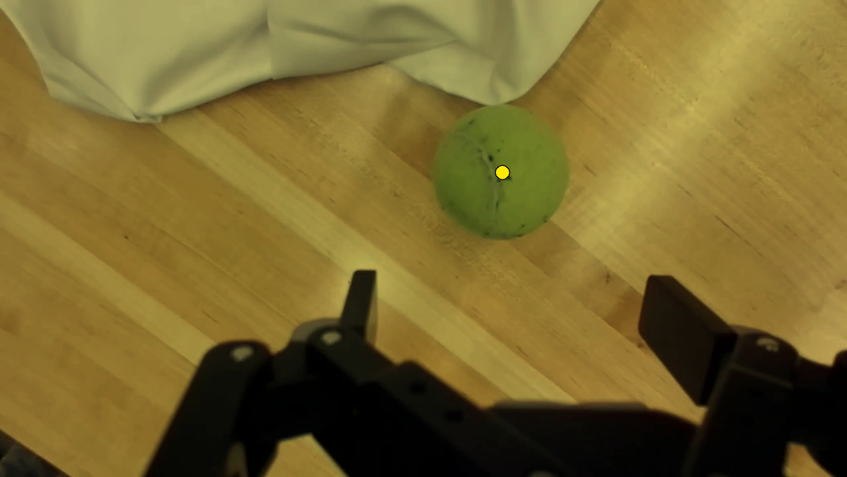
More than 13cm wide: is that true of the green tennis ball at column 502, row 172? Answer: no
